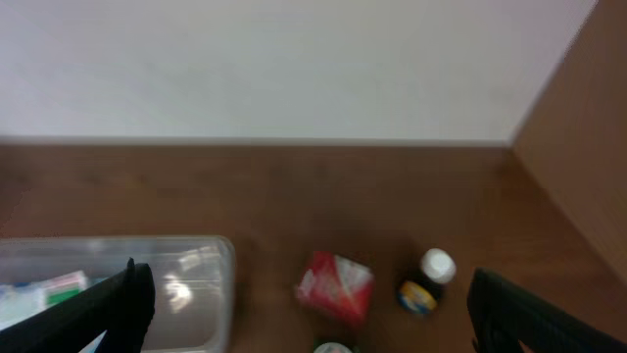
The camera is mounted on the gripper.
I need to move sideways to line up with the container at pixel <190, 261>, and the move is 6 in to the left.
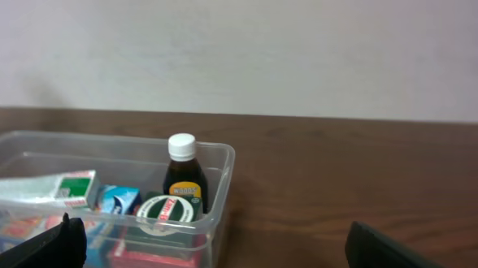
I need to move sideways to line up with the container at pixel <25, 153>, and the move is 11 in to the left.
